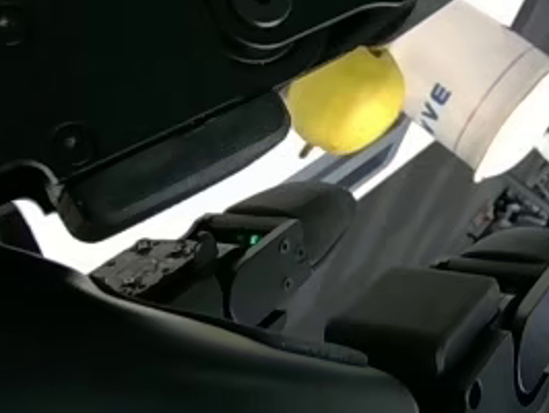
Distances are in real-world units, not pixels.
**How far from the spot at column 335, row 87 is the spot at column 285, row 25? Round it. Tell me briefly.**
roughly 35 cm

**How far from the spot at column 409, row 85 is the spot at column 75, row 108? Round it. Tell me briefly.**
roughly 43 cm

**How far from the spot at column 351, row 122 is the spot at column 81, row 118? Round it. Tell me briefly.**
roughly 37 cm

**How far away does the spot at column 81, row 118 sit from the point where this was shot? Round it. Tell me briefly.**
Roughly 8 cm.

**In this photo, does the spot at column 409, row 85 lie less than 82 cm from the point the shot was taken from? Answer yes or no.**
yes

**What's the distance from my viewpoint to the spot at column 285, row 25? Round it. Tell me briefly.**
Looks like 8 cm.

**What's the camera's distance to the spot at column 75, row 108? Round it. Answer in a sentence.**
That's 8 cm.

